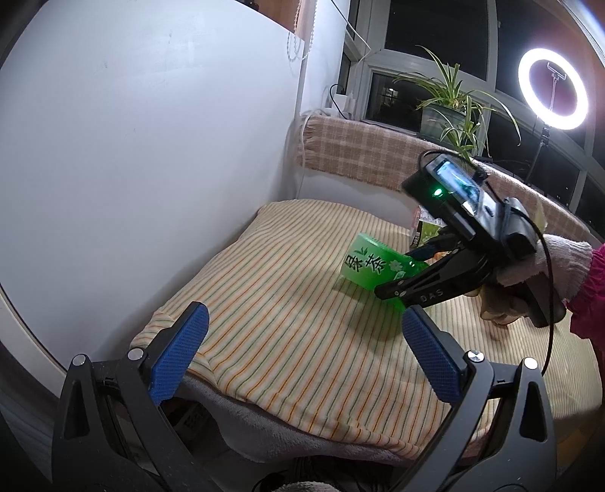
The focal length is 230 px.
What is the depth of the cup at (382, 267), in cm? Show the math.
Actual size ≈ 5.7 cm
Opposite edges: (371, 292), (392, 248)
Apparent size = √((392 − 371)² + (292 − 248)²) = 49 px
Depth = focal length × actual size / apparent size = 230 × 5.7 / 49 = 26.8 cm
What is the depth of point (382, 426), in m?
0.14
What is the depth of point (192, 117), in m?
0.26
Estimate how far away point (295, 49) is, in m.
0.40
